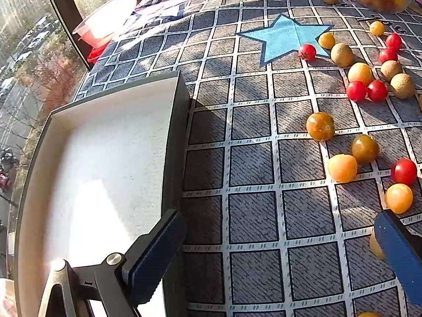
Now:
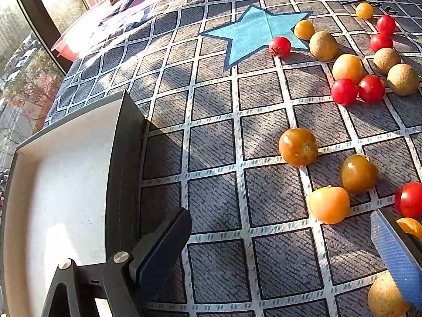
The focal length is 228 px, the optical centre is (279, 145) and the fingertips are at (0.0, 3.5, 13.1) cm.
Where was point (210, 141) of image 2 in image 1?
[249, 118]
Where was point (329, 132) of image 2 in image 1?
[343, 119]
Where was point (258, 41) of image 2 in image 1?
[288, 45]
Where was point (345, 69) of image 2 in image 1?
[358, 74]
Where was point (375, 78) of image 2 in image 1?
[381, 82]
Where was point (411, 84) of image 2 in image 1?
[409, 89]
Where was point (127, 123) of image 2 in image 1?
[180, 97]
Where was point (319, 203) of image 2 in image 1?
[335, 165]
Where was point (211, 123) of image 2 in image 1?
[251, 105]
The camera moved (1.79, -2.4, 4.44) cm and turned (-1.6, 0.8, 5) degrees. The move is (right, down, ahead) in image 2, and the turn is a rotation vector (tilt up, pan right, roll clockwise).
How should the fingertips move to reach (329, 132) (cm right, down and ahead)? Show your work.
Same point in image 1: (343, 119)
Lens distortion: small
Without the rotation = (343, 119) rotated by (1.6, -0.8, -5) degrees = (337, 107)
Parallax in y = 107 − 132 = -25 px
Pixels from centre = 107 − 145 = -38 px
Depth = (focal length × move down − pixels from centre × move ahead) / parallax = (228 × (-2.4) − (-38) × 4.44) / (-25) = (-547.2 − (-168.72)) / (-25) = -378.48 / (-25) = 15.1 cm
Right of the camera = (x − centre x) × depth / focal length = (329 − 279) × 15.1 / 228 = 3.3 cm
Down from the camera = (y − centre y) × depth / focal length = (132 − 145) × 15.1 / 228 = -0.9 cm
From the fingertips = (right, down, depth) − fingertips = (3.3, -0.9, 15.1) − (0.0, 3.5, 13.1) = (3.3, -4.4, 2.0) cm
Would the fingertips close on that exact spot? no
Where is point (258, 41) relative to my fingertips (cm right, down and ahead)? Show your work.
Same point in image 1: (288, 45)
Lens distortion: too large to triangulate
Depth by eye ≈ 21.5 cm
Right of the camera ≈ -2.1 cm
Down from the camera ≈ -10.5 cm
From the fingertips = (right, down, depth) − fingertips = (-2.1, -10.5, 21.5) − (0.0, 3.5, 13.1) = (-2.1, -14.0, 8.4) cm
Would the fingertips close on that exact spot? no
